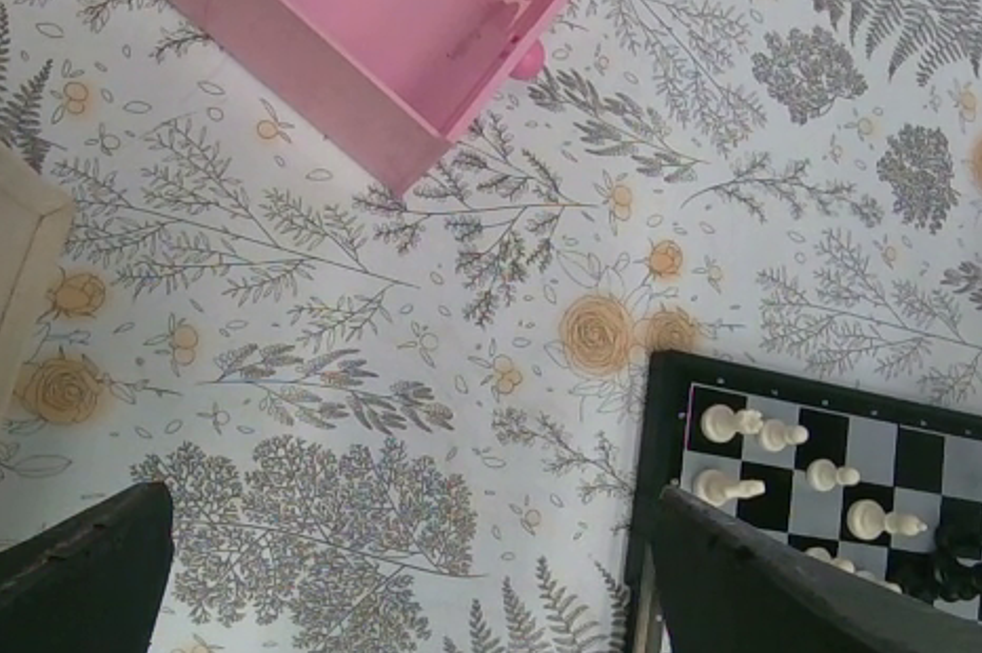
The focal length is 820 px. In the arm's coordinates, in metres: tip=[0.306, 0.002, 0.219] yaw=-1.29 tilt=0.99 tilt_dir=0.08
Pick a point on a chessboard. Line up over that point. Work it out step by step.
Chessboard: at (940, 466)
Spot straight below the gripper: (266, 483)
Gap right in the picture ≈ 0.352 m
Gap up in the picture ≈ 0.010 m
Picture right, in the arm's axes = (cos(yaw), sin(yaw)) = (cos(-1.29), sin(-1.29)) = (0.277, -0.961)
Picture up, in the arm's axes = (-sin(yaw), cos(yaw)) = (0.961, 0.277)
Move = gap right × picture right + gap up × picture up = 0.352 × (0.277, -0.961) + 0.010 × (0.961, 0.277) = (0.107, -0.336) m
Target = tip + move = (0.306, 0.002) + (0.107, -0.336) = (0.413, -0.334) m
Length of the move = √(0.107² + (-0.336)²) = 0.353 m
Already lined up (within 0.02 m)? 0.353 ≥ 0.02, so no
